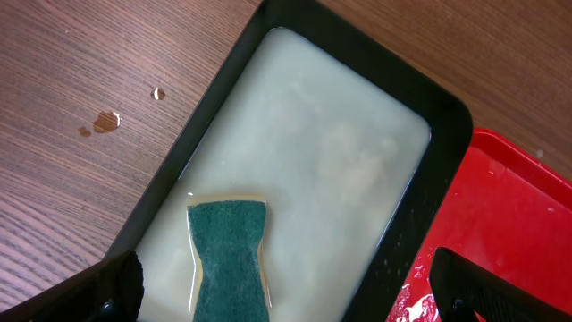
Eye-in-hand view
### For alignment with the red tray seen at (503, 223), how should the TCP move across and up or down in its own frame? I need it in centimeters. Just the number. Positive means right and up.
+20.5, -9.8

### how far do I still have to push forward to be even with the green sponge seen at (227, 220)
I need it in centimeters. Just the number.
8.7

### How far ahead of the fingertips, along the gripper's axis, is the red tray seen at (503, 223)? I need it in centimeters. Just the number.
14.7

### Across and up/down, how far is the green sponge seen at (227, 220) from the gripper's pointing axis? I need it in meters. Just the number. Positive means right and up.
-0.039, -0.049

